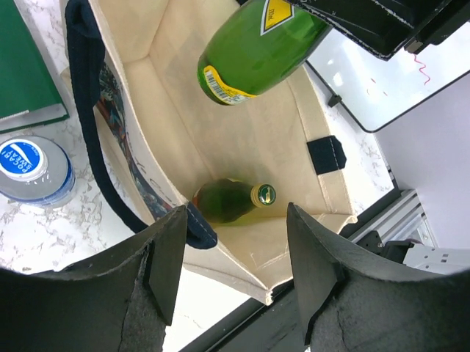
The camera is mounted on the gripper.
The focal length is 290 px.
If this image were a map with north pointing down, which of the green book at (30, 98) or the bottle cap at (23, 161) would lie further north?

the bottle cap

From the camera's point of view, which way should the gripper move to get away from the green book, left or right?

right

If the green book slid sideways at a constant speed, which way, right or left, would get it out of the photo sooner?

left

